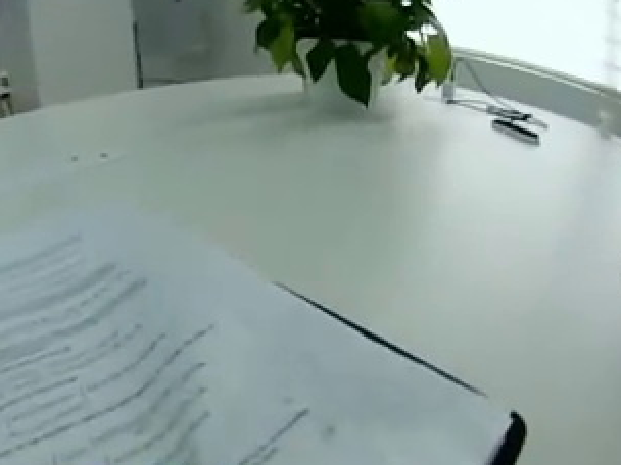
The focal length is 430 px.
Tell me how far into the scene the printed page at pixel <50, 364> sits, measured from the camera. 0.141 m.
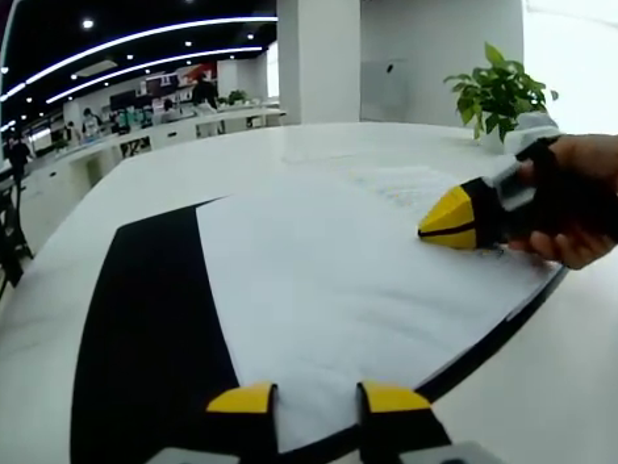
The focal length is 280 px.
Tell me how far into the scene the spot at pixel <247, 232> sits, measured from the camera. 0.257 m.
